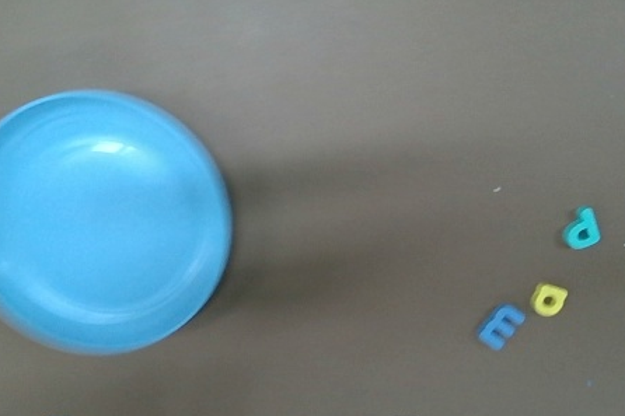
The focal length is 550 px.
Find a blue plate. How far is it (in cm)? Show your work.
Position in the image: (91, 208)
Edges: (92, 91), (92, 352)
Apparent size = 352 - 91 = 261 px
True size ~ 19.9 cm
Distance from the camera = focal length * true size / apparent size = 550 * 19.9 / 261 = 41.9 cm
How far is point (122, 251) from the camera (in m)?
0.422
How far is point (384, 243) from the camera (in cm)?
43.7
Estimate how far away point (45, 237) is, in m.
0.416
